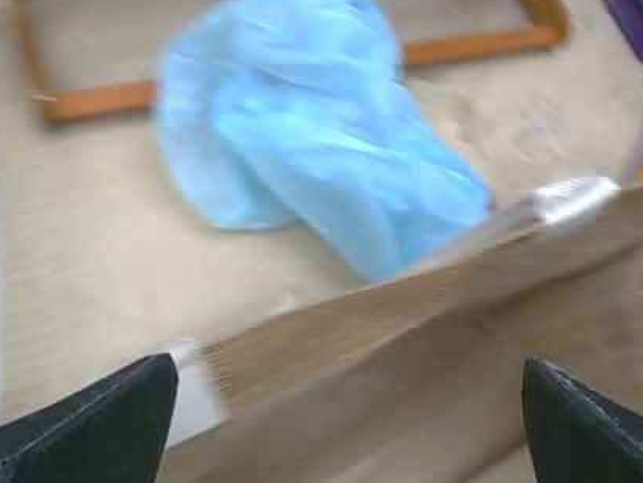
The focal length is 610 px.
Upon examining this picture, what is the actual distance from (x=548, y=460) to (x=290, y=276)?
0.36 meters

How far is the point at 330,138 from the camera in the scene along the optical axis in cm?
39.6

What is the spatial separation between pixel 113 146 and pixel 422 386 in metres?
0.30

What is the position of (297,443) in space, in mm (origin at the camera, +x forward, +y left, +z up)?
(416, 16, -138)

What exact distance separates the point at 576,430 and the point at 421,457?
342 millimetres

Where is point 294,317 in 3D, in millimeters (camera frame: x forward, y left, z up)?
(199, 9, -25)

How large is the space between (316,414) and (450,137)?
0.916 ft

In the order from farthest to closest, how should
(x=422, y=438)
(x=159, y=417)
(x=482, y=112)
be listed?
(x=482, y=112), (x=422, y=438), (x=159, y=417)

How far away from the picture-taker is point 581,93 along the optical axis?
1.998 ft

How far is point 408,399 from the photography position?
44.1cm

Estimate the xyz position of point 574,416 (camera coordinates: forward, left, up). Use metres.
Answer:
(0.105, -0.046, -0.032)

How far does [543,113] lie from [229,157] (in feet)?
1.06

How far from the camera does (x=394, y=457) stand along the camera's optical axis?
1.382 ft

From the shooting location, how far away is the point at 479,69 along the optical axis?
1.953ft

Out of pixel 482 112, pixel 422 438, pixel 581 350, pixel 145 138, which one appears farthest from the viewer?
pixel 482 112

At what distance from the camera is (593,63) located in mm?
631

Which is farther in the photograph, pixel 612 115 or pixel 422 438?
pixel 612 115

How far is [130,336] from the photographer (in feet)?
1.41

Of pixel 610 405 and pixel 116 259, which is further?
pixel 116 259

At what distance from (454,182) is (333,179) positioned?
0.09m

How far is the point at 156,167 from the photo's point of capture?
0.49 metres

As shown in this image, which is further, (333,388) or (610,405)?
(333,388)

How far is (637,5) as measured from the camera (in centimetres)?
63.7
